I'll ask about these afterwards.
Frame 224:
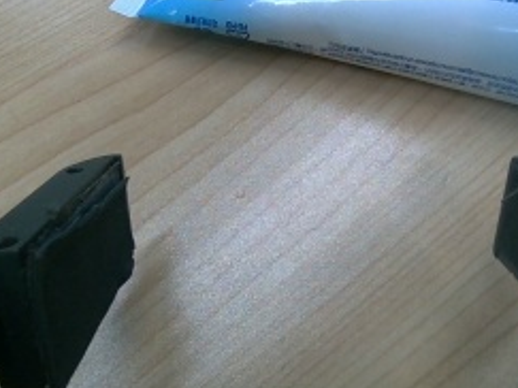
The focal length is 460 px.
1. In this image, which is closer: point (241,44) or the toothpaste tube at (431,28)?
toothpaste tube at (431,28)
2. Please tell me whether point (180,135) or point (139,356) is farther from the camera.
point (180,135)
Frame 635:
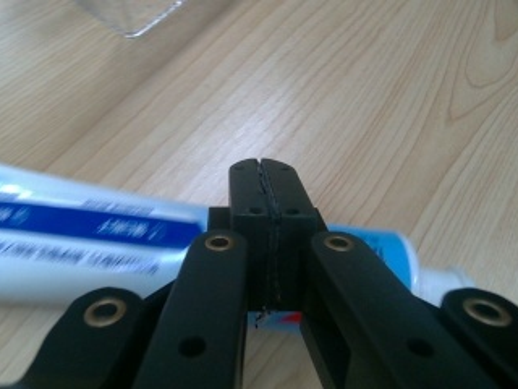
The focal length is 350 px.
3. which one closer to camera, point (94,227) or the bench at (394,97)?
point (94,227)
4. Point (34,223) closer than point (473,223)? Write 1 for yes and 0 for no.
1
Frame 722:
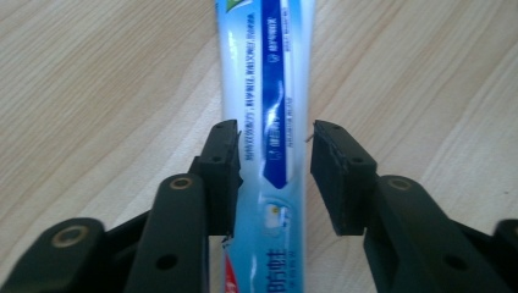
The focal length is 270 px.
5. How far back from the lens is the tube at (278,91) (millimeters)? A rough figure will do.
132
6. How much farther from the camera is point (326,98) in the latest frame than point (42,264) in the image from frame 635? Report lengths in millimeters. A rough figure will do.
47
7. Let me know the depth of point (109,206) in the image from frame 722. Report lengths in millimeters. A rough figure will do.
139
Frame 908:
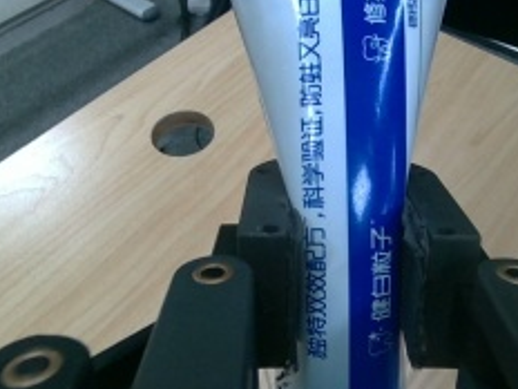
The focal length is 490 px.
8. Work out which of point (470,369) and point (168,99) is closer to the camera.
point (470,369)
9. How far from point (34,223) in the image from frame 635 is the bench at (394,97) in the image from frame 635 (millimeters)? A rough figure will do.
170
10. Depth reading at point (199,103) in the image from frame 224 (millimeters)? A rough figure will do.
136
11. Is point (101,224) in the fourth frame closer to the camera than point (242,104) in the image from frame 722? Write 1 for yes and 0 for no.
0
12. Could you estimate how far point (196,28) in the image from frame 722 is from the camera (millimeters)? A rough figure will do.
154
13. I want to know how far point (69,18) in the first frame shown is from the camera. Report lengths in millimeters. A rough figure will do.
150
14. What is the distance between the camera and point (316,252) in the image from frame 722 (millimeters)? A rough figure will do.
142
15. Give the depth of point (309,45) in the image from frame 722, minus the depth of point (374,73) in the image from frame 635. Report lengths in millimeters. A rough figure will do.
-41
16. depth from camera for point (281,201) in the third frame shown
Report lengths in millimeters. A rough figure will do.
126
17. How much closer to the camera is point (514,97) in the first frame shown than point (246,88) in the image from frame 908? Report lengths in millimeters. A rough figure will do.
292
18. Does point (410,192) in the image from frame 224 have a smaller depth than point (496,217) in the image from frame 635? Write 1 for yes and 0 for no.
1
